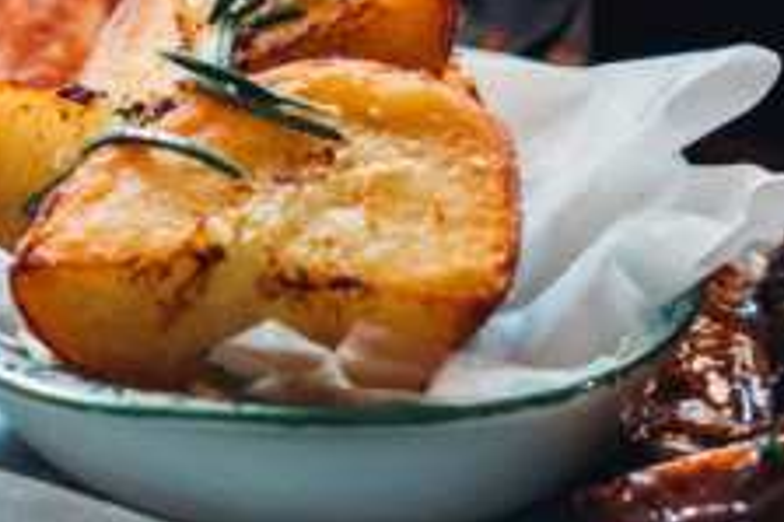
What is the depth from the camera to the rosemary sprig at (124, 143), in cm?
62.5
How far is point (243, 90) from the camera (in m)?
0.632
